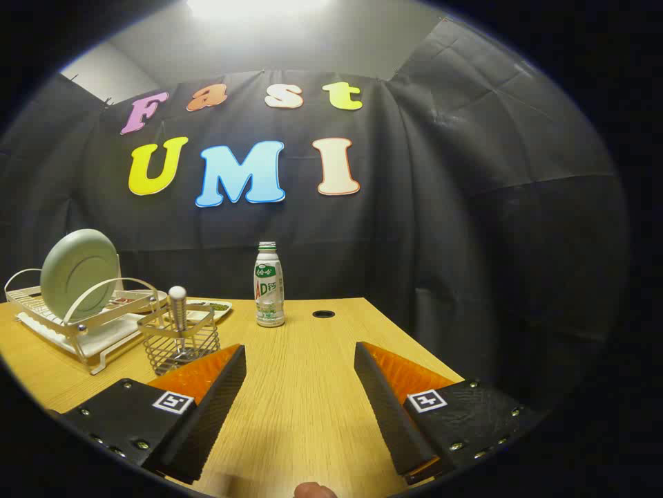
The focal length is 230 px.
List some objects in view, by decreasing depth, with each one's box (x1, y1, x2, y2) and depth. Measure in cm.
- colorful letter cutout: [322, 82, 363, 110]; 81.8 cm
- colorful letter cutout: [312, 138, 360, 196]; 80.9 cm
- colorful letter cutout: [265, 84, 303, 109]; 79.2 cm
- colorful letter cutout: [195, 141, 286, 208]; 78.8 cm
- colorful letter cutout: [128, 136, 189, 196]; 73.1 cm
- white green bottle: [253, 241, 285, 327]; 44.1 cm

